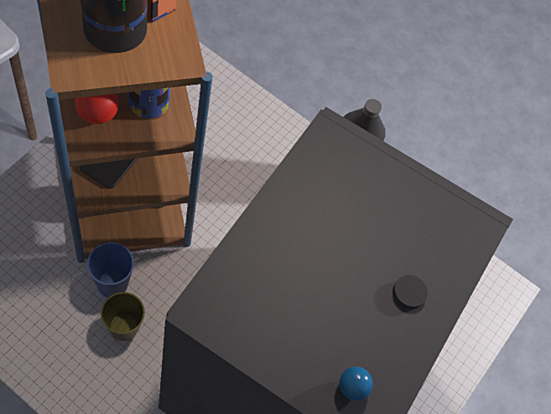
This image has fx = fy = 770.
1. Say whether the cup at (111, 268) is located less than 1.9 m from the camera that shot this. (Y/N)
Y
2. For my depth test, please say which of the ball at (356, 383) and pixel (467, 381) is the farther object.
Pixel (467, 381)
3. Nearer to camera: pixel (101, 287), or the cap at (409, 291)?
The cap at (409, 291)
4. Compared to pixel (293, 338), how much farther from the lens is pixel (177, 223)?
0.57 m
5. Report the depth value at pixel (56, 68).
1.03 m
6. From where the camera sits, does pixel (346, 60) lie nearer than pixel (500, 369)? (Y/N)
N
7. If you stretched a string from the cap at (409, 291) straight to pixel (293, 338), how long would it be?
0.17 m
